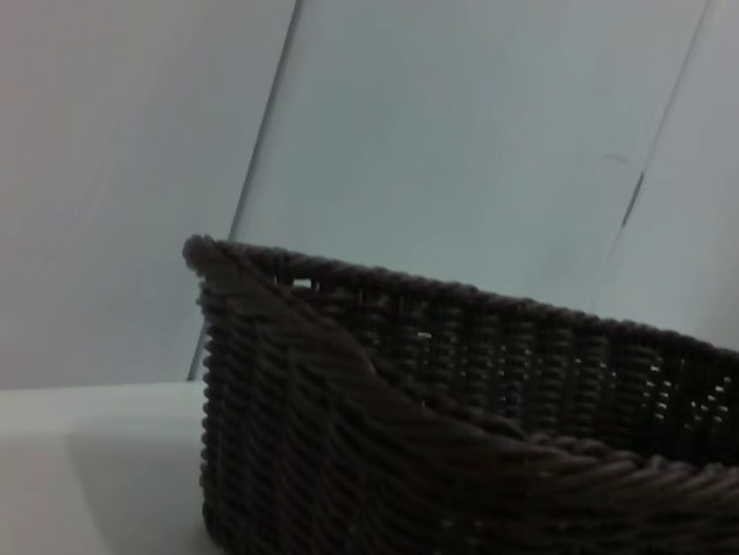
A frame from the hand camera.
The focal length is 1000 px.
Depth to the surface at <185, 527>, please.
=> 462 mm.
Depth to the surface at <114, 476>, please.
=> 487 mm.
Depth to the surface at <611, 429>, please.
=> 602 mm.
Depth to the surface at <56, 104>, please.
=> 490 mm.
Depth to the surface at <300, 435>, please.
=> 380 mm.
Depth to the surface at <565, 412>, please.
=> 590 mm.
